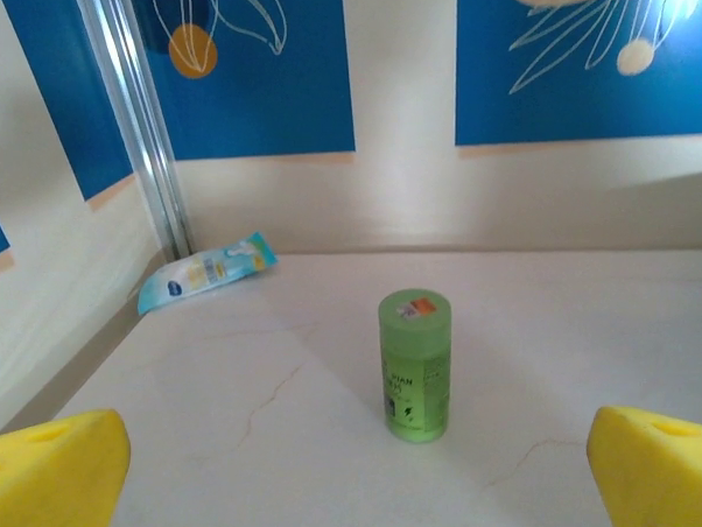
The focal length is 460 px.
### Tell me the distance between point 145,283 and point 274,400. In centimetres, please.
It's about 28.7 centimetres.

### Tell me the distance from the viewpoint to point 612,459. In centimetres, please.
It's about 8.6 centimetres away.

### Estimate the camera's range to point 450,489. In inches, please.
Roughly 12.1 inches.

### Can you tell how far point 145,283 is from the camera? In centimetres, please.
About 58.1 centimetres from the camera.

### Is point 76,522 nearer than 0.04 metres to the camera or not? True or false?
false

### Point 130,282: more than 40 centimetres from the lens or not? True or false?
true

